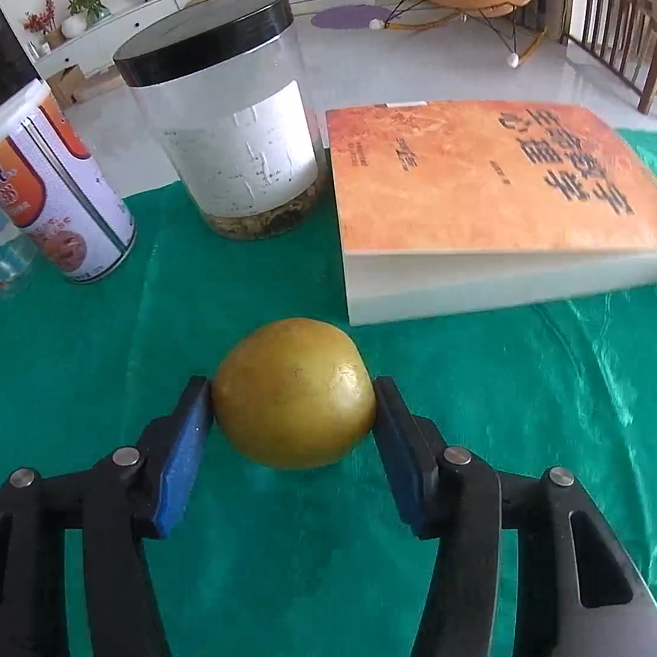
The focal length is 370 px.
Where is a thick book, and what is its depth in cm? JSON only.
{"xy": [468, 204], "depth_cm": 13.9}
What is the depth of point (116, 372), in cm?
17.6
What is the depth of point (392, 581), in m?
0.101
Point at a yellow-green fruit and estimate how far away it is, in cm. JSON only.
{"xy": [291, 393], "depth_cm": 9.7}
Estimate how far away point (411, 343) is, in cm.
15.1
